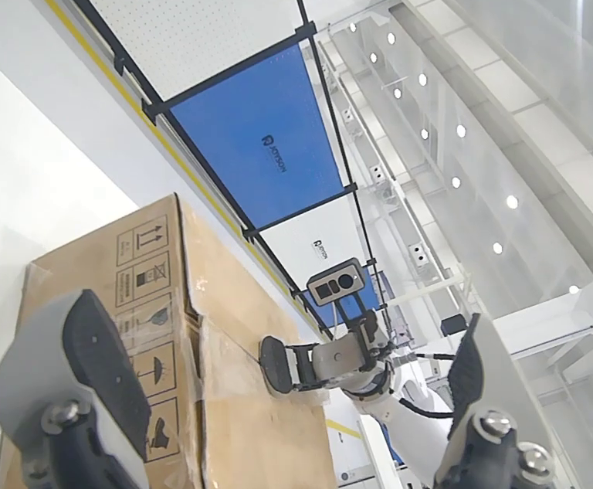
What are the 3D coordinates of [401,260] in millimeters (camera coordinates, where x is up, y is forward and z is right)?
(-295, 6606, 1854)

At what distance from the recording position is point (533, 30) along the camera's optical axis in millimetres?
5377

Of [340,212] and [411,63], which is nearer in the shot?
[340,212]

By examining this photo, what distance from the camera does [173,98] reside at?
2.463 meters

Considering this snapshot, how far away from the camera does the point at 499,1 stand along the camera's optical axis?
5703 mm

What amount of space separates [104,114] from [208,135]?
0.867 metres

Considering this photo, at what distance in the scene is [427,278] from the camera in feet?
21.758

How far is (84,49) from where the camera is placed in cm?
198.0

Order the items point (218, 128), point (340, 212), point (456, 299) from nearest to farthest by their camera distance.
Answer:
1. point (218, 128)
2. point (340, 212)
3. point (456, 299)

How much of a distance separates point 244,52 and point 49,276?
2.342 meters

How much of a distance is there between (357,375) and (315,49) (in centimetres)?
243.7

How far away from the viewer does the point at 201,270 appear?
0.291 m

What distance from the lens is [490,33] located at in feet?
19.848

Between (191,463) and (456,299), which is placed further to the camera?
(456,299)

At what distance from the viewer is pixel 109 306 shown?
0.881ft

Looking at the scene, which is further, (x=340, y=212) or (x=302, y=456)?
(x=340, y=212)

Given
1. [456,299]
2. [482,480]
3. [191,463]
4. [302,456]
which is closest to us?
[482,480]

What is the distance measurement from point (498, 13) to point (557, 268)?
152.39 inches

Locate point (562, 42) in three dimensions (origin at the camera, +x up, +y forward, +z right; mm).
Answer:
(2632, 5026, 3454)

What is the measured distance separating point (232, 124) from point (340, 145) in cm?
85.7

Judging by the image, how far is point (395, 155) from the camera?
23.745 feet

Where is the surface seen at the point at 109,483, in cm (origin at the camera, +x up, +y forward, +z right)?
(-4.6, 6.4, -3.7)

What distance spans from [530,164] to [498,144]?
25.18 inches
